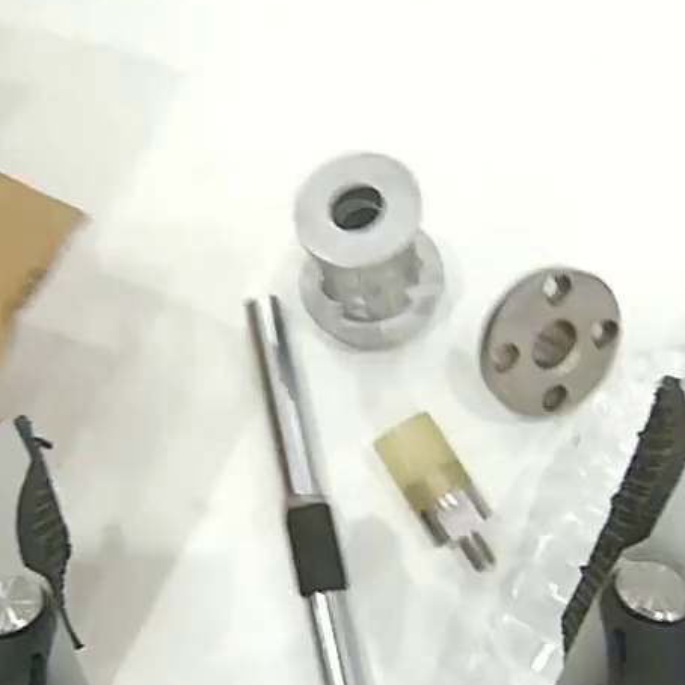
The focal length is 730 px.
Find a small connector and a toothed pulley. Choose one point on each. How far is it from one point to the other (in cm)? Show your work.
Small connector: at (420, 459), depth ≈ 26.3 cm
Toothed pulley: at (368, 254), depth ≈ 24.7 cm
Difference in the image plane ≈ 7.4 cm
Depth difference = 26.3 − 24.7 = 1.6 cm
Straight-line distance = √(difference in the image plane² + depth difference²) = √(7.4² + 1.6²) = 7.6 cm
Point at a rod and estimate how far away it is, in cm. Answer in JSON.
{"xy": [317, 546], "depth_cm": 26.6}
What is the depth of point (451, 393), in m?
0.291
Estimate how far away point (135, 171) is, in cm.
35.3
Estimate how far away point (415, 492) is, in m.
0.263
